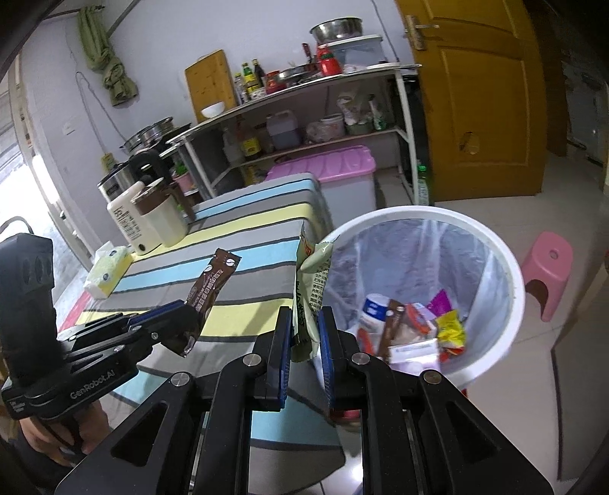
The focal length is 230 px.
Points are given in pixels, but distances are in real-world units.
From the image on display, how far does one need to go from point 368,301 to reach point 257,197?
0.32m

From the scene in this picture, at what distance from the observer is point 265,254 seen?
0.32 meters

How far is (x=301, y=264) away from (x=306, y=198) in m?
0.30

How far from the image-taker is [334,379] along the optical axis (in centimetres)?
7.3

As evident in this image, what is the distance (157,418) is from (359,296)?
1.043 feet

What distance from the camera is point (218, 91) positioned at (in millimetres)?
1082

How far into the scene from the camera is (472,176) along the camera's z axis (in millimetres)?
932

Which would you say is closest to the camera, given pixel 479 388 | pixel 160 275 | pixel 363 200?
pixel 160 275

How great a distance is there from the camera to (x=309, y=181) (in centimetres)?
47.3

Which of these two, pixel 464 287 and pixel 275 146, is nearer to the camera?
pixel 464 287

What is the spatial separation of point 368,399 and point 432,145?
1.18m

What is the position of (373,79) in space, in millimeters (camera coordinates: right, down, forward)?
(388, -964, 962)

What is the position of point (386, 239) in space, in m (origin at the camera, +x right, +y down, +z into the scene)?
(0.118, -0.023, 0.316)

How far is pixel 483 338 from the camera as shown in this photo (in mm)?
174

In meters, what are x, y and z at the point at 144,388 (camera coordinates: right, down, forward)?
(-0.188, 0.158, 0.199)

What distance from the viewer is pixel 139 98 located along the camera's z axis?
1.13 metres

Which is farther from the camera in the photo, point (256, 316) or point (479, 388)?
point (479, 388)

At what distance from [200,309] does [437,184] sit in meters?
1.22

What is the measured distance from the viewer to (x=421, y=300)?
334 millimetres

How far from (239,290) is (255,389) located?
0.22m

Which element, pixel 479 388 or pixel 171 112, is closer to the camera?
pixel 479 388

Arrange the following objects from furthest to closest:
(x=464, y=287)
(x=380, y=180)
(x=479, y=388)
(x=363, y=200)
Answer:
(x=380, y=180) → (x=363, y=200) → (x=479, y=388) → (x=464, y=287)

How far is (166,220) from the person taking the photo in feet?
1.39
